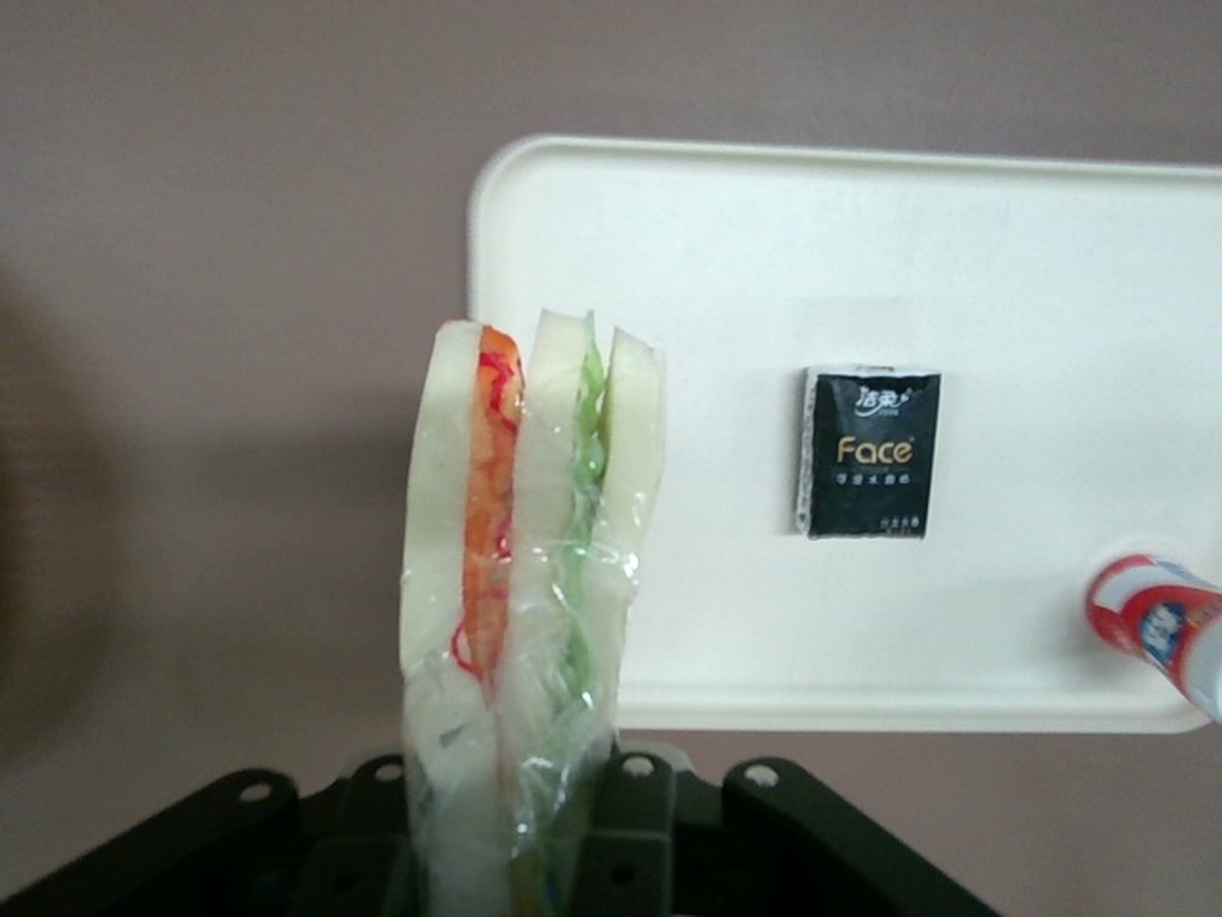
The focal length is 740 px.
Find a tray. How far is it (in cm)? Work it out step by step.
Position in the image: (1054, 285)
Edges: (843, 727), (847, 150)
Size in the image = sqrt((847 - 843)**2 + (727 - 150)**2) = 577 px
Physical size ~ 27.3 cm
Depth = focal length * physical size / size in the image = 740 * 27.3 / 577 = 35.0 cm
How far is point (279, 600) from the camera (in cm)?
35.2
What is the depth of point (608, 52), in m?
0.30
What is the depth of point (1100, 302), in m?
0.33
